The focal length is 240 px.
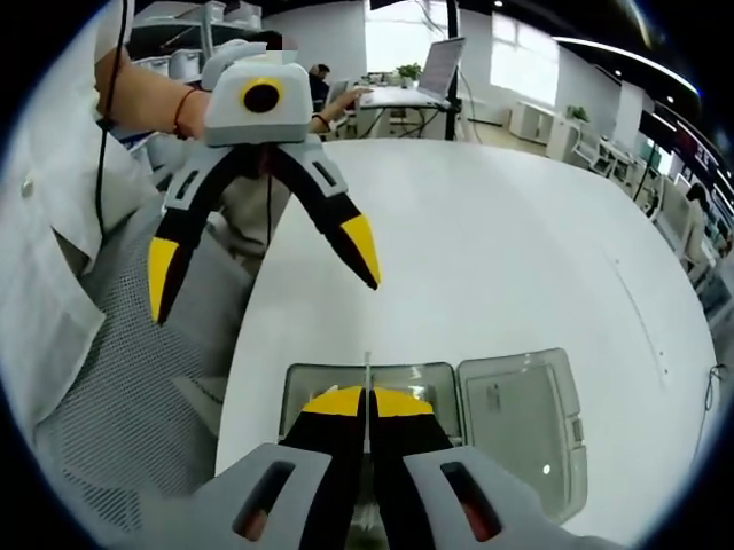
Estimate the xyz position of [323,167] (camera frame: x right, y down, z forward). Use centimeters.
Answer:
(-3.2, -8.3, 16.3)

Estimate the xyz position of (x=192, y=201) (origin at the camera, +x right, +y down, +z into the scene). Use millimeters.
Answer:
(-108, -49, 115)

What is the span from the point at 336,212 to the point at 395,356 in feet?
0.425

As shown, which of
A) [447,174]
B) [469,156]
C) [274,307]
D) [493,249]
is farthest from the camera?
[469,156]

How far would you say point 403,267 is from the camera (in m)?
0.272

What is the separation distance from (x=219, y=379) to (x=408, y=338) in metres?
0.195

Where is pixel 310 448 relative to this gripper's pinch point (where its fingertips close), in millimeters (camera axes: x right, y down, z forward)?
(-21, -12, -68)

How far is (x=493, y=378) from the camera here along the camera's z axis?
157mm

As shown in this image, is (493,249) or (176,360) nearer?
(176,360)

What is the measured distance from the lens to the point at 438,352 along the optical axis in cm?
20.4

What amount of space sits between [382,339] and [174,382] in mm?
202

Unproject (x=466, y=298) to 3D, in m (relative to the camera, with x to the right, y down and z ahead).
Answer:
(0.103, 0.019, 0.240)

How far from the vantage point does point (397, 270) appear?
269mm

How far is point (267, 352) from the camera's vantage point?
21.0 centimetres

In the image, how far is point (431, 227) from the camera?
1.044 ft

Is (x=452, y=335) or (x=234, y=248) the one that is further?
(x=234, y=248)

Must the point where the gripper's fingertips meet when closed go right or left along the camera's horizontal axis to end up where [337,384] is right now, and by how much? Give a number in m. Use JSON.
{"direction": "left", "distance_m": 0.025}

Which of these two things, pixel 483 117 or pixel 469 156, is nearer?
pixel 469 156

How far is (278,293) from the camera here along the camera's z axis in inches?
10.06

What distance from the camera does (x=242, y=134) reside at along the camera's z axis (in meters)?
0.127

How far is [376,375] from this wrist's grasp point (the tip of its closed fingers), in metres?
0.029

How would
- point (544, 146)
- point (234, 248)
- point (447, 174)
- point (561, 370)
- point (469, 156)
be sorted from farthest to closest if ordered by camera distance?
1. point (544, 146)
2. point (234, 248)
3. point (469, 156)
4. point (447, 174)
5. point (561, 370)

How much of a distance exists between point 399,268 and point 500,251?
141mm

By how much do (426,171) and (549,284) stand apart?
317mm

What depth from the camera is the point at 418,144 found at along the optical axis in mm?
548

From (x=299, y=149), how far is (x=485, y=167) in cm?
46.4

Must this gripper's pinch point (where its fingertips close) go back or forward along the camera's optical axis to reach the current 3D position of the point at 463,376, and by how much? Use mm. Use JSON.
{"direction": "forward", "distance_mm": 29}
